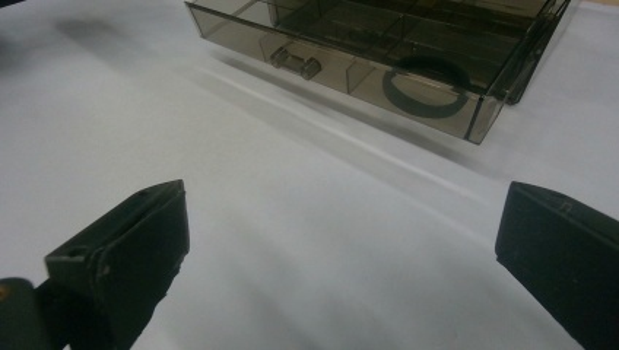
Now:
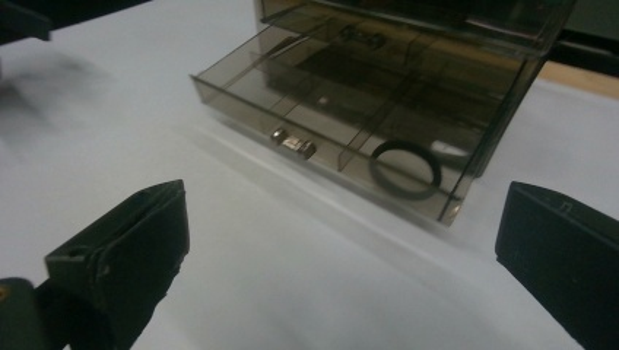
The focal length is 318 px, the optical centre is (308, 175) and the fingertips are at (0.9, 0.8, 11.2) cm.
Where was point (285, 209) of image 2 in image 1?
[289, 141]
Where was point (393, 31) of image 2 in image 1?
out of view
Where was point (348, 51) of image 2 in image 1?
out of view
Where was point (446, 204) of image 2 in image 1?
[475, 111]
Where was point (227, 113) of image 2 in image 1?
[227, 45]
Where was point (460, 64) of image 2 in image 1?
out of view
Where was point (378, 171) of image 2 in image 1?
[395, 86]
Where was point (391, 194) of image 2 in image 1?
[410, 114]
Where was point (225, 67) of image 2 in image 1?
out of view
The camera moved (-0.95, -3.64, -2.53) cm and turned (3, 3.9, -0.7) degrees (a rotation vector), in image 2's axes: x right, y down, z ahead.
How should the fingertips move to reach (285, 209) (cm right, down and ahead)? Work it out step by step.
In image 1: (289, 141)
Lens distortion: small
Without the rotation = (289, 141) rotated by (-3, -3.9, 0.7) degrees = (268, 157)
Disparity in y = 157 - 209 = -52 px
Pixels from centre = 157 - 175 = -18 px
Depth = (focal length * move down - pixels from centre * move ahead) / disparity = (318 * (-3.64) - (-18) * (-2.53)) / (-52) = (-1157.52 - 45.54) / (-52) = -1203.06 / (-52) = 23.1 cm
Right of the camera = (x - centre x) * depth / focal length = (285 - 308) * 23.1 / 318 = -1.7 cm
Down from the camera = (y - centre y) * depth / focal length = (209 - 175) * 23.1 / 318 = 2.5 cm
From the fingertips = (right, down, depth) - fingertips = (-1.7, 2.5, 23.1) - (0.9, 0.8, 11.2) = (-2.6, 1.7, 11.9) cm
Between the fingers? no
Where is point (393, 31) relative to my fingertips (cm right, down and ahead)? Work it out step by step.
In image 1: out of view, so can't triangulate
Depth ≈ 22.6 cm
Right of the camera ≈ 6.1 cm
Down from the camera ≈ -10.4 cm
From the fingertips = (right, down, depth) - fingertips = (6.1, -10.4, 22.6) - (0.9, 0.8, 11.2) = (5.2, -11.2, 11.4) cm
Between the fingers? no
